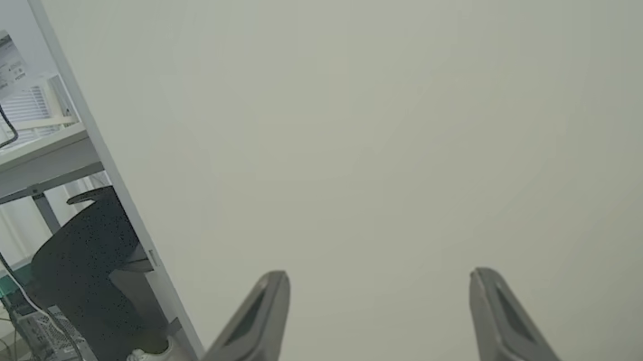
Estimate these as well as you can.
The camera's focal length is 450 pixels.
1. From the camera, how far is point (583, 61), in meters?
around 0.577 meters
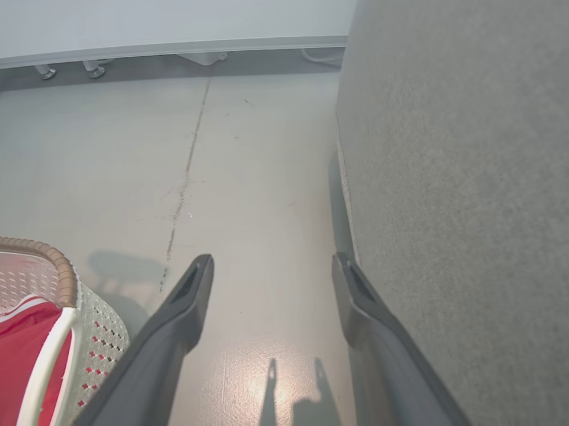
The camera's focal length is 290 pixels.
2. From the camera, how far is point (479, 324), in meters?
around 0.110 meters
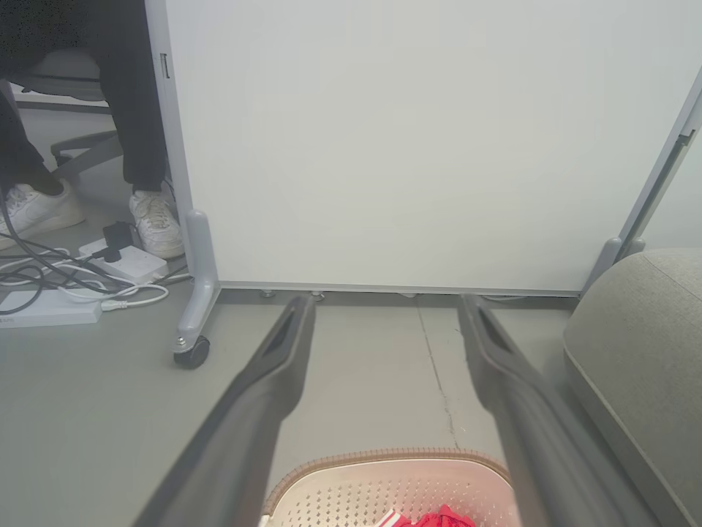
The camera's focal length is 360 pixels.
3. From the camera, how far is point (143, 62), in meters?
around 0.768 meters
